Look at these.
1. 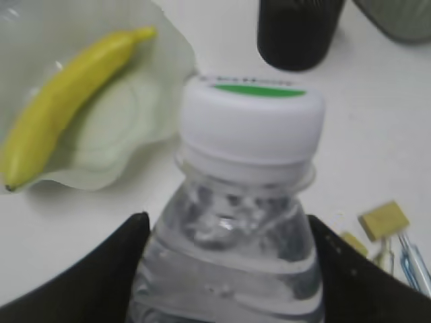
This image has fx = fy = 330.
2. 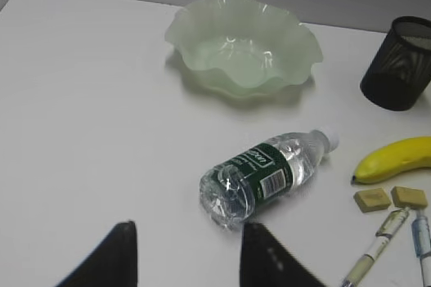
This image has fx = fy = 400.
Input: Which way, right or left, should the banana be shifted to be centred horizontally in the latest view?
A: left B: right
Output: A
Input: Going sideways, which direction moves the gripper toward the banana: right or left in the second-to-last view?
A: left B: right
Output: A
